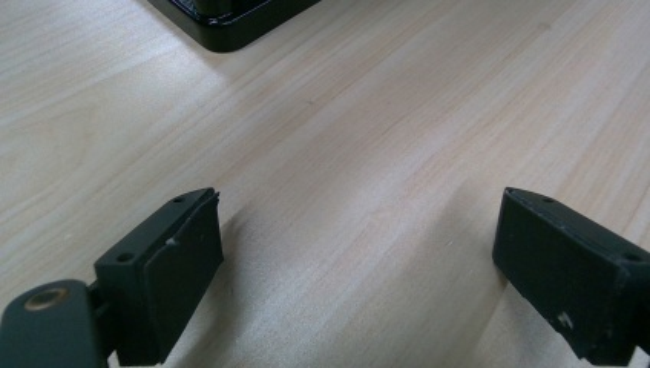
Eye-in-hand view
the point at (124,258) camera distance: 6.0 centimeters
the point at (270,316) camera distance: 9.5 centimeters
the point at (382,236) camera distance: 10.6 centimeters
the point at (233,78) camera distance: 13.7 centimeters
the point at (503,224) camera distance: 8.3 centimeters
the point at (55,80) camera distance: 13.6 centimeters
